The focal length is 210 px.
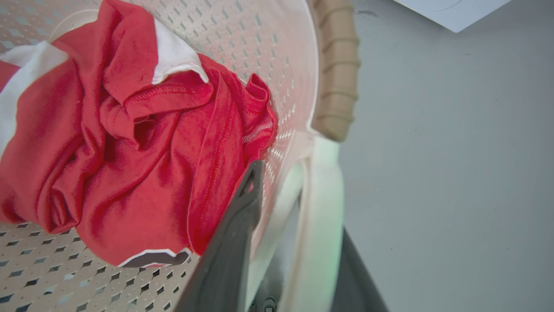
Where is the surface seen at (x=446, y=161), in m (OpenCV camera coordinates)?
(0.362, 0.017, 0.442)

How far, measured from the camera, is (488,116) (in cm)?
44.5

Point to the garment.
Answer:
[107, 151]

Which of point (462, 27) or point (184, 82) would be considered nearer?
point (184, 82)

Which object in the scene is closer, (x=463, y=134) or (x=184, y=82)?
(x=184, y=82)

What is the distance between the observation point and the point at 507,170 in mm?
443

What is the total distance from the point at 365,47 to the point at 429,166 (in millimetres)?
281

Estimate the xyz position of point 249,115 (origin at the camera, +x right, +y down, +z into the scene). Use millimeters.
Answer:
(-24, -35, 199)

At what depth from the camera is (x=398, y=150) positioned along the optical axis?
44.0 cm

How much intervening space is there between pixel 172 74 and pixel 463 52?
581mm

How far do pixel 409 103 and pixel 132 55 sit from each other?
483 mm

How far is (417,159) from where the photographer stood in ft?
1.442

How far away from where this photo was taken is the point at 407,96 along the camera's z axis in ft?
1.455

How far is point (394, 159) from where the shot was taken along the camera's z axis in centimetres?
43.8

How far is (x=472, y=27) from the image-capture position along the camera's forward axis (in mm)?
444

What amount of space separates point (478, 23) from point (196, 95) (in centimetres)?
62.4

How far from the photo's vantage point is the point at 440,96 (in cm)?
44.4
